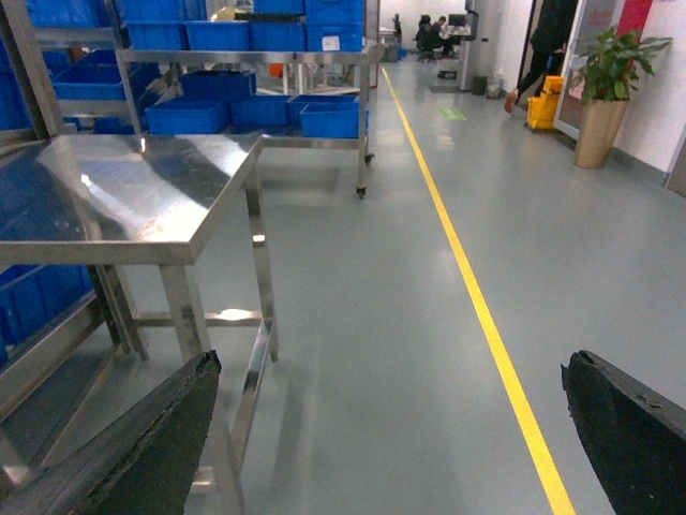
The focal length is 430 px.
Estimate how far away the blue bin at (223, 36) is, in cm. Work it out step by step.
True span: about 34.7 cm
Endpoints: (188, 36), (249, 36)
Span in pixels = 249 - 188 = 61 px
Depth = focal length * true span / span in pixels = 430 * 34.7 / 61 = 244.6 cm
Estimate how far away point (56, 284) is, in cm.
128.6
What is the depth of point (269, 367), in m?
1.480
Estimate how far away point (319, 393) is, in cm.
138.6
